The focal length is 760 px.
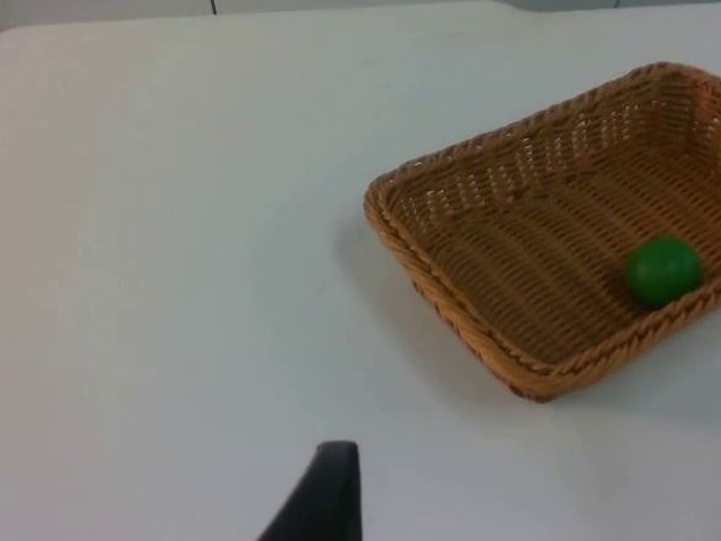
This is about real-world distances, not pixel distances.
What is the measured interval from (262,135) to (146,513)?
33.0 cm

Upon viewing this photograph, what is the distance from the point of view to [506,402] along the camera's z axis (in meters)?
0.454

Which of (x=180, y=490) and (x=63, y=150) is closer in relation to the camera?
(x=180, y=490)

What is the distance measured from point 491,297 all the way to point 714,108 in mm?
240

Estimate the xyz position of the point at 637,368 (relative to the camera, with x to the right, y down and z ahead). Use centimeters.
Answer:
(17.2, 6.1, 46.9)

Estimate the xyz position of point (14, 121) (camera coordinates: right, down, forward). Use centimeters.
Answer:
(-29.0, -12.5, 65.3)

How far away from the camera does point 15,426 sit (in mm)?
452

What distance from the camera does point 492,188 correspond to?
0.544 m

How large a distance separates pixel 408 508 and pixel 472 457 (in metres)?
0.048

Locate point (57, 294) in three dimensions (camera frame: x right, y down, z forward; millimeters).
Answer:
(-204, 16, 521)

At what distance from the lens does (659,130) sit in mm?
600

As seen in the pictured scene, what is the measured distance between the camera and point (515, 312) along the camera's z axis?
488 mm

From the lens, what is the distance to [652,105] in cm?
58.9

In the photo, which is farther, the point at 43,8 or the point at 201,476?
the point at 43,8

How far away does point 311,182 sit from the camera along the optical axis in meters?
0.593

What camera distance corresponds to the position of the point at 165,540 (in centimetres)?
40.3

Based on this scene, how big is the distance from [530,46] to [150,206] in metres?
0.383

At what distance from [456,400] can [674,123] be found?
1.000 feet

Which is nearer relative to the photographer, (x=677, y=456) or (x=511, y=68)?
(x=677, y=456)

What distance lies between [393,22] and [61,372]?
1.523 feet

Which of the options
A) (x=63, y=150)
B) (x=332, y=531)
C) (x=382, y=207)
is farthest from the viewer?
(x=63, y=150)

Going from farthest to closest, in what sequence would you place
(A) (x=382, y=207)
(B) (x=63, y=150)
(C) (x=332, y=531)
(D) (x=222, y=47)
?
(D) (x=222, y=47), (B) (x=63, y=150), (A) (x=382, y=207), (C) (x=332, y=531)

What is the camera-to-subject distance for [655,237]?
0.531 metres
